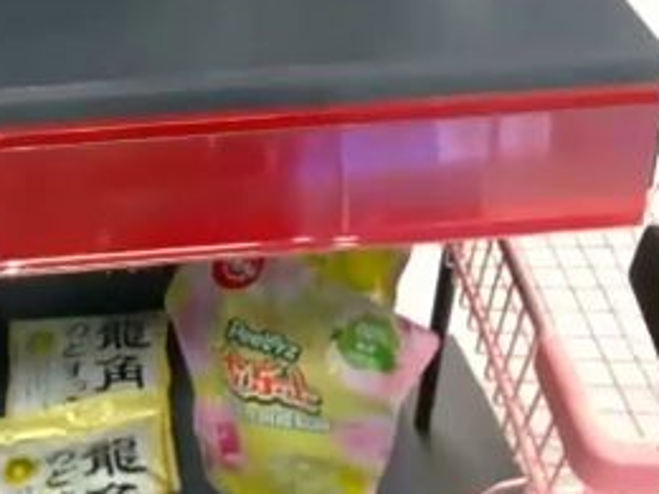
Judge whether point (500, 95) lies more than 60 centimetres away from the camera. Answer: no
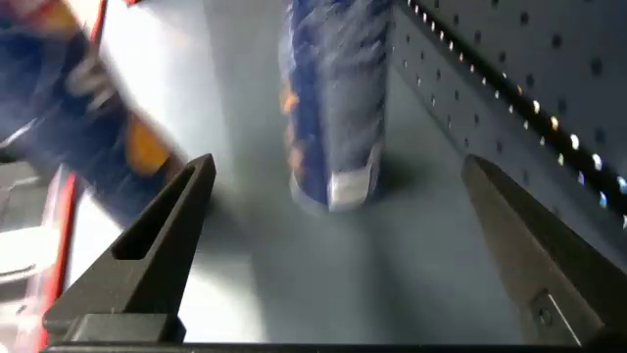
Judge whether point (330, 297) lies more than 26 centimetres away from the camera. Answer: no
